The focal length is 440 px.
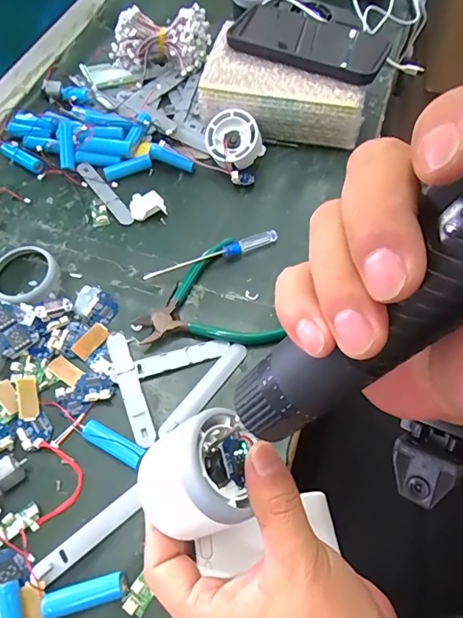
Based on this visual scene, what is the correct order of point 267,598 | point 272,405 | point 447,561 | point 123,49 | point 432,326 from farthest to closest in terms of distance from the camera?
point 123,49 → point 447,561 → point 267,598 → point 272,405 → point 432,326

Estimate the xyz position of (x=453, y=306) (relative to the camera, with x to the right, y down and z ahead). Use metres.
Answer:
(0.068, -0.001, 0.134)

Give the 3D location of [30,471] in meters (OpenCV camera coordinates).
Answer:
(-0.144, 0.117, 0.317)

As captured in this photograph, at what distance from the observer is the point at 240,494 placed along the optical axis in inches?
8.99

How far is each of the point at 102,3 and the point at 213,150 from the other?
12.71 inches

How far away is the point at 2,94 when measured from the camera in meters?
0.503

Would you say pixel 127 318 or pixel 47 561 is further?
pixel 127 318

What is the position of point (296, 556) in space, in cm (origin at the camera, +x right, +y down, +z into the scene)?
(3.0, 11.6, 20.7)

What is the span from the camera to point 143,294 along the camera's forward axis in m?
0.385

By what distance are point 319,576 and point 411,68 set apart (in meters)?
0.554

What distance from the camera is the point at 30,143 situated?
0.470m

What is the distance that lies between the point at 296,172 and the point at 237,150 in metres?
0.065

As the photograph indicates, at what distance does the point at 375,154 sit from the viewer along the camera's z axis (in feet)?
0.466

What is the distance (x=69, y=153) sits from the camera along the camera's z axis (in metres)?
0.462

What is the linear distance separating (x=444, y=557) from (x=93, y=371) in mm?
364

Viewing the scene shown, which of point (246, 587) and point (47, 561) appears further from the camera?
point (47, 561)

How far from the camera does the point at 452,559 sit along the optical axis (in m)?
0.412

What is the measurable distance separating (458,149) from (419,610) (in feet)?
1.449

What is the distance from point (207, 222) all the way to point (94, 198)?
0.118 m

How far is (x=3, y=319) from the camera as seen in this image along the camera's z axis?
0.359 m

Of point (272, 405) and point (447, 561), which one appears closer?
point (272, 405)

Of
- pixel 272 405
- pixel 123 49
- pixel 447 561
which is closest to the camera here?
pixel 272 405

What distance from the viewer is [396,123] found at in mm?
1048
